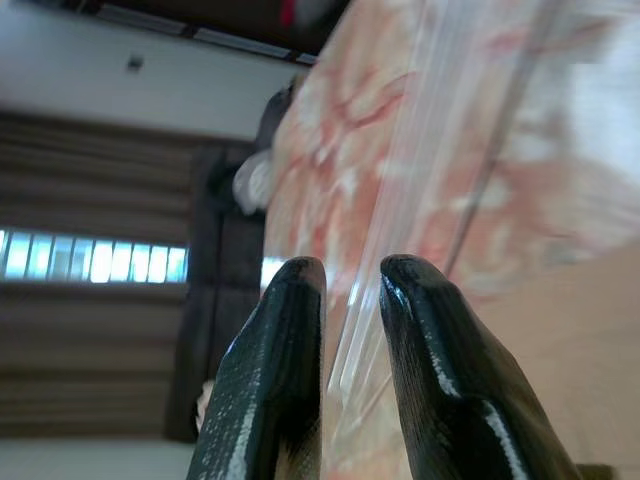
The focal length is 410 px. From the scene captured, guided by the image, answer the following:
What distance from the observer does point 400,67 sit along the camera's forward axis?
0.293 metres

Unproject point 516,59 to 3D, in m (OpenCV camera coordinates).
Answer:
(0.086, -0.080, 0.180)

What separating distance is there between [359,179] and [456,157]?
0.449ft

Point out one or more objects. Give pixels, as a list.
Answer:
- clear plastic wrapper [440,150]

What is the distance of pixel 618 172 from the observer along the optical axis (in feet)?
0.429

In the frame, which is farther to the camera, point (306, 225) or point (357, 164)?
point (306, 225)

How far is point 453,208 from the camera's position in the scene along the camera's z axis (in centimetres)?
21.2

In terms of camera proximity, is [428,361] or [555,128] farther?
[555,128]

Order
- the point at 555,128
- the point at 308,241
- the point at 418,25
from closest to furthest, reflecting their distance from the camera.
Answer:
1. the point at 555,128
2. the point at 418,25
3. the point at 308,241

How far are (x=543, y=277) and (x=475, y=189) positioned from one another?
0.059 meters

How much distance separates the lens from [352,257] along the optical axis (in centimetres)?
34.1

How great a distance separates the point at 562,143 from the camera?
15.3cm

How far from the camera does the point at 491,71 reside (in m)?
0.194

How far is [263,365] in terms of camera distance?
0.060 meters

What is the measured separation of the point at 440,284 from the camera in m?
0.076

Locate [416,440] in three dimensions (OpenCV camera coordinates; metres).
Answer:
(0.017, 0.036, 0.073)

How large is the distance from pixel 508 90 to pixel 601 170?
6.5cm

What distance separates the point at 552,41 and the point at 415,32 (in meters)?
0.133
